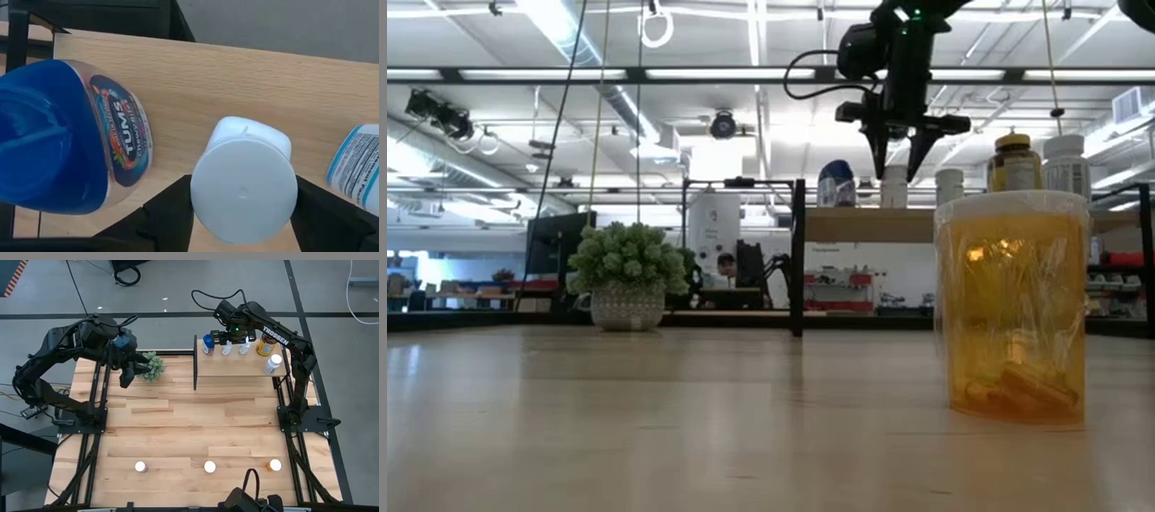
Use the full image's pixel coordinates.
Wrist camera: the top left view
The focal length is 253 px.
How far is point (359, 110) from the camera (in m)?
0.172
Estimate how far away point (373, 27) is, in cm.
99.2
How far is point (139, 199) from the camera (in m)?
0.184
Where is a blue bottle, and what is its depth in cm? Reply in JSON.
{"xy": [43, 140], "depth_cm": 9.2}
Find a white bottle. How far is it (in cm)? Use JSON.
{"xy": [243, 190], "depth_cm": 9.0}
